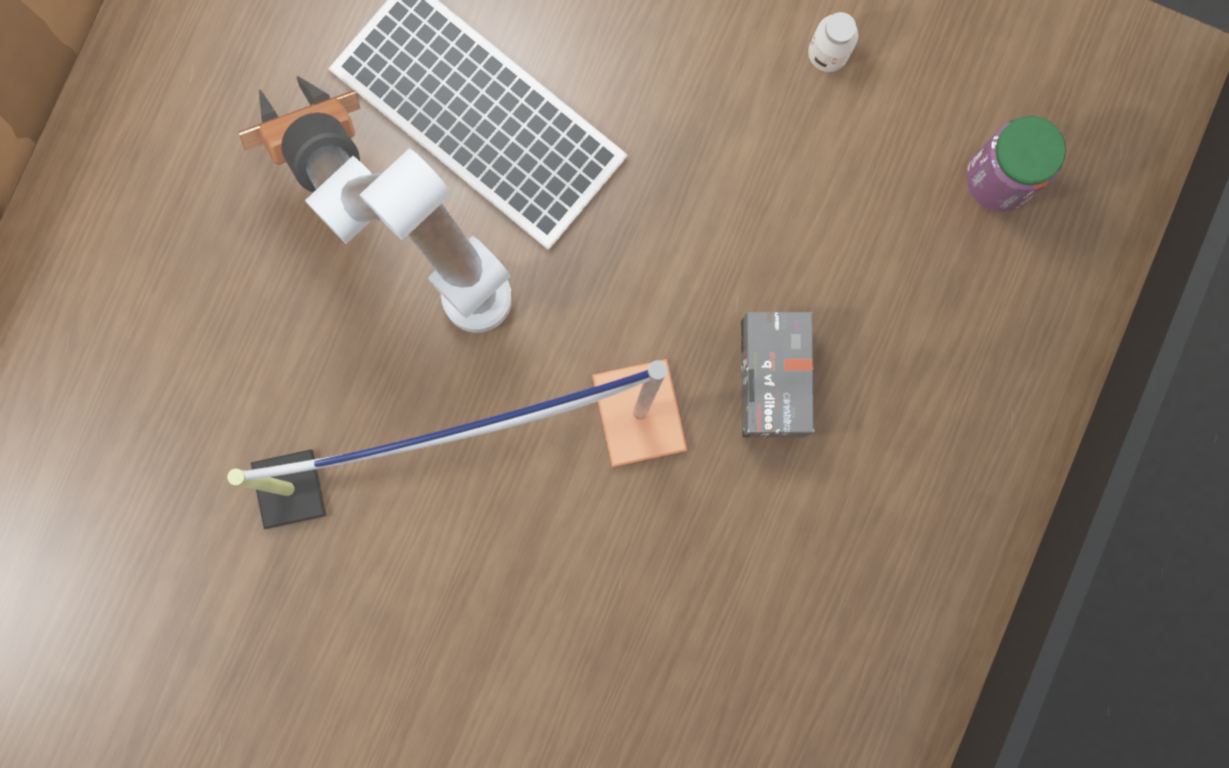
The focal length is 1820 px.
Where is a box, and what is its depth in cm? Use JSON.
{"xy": [777, 374], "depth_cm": 183.4}
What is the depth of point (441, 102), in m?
1.911
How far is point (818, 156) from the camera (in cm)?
192.9
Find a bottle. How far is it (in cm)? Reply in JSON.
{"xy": [833, 42], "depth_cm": 185.7}
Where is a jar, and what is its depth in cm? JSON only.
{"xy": [1016, 163], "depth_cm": 178.9}
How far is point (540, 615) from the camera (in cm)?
187.8
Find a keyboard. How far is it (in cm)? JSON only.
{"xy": [479, 114], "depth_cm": 190.9}
